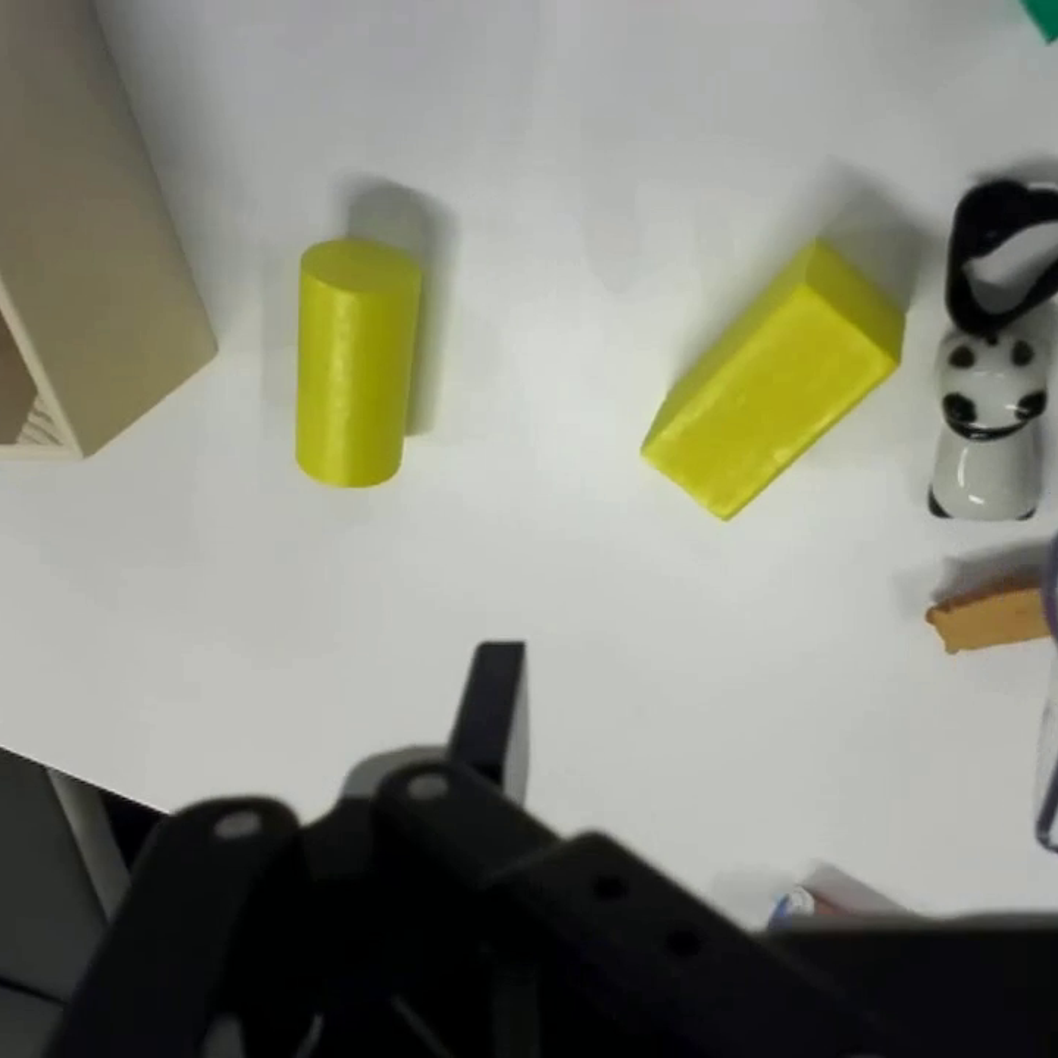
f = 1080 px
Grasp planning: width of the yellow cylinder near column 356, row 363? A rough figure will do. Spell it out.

three centimetres

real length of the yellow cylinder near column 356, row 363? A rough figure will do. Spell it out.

seven centimetres

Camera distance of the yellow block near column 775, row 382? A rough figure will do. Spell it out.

twenty-five centimetres

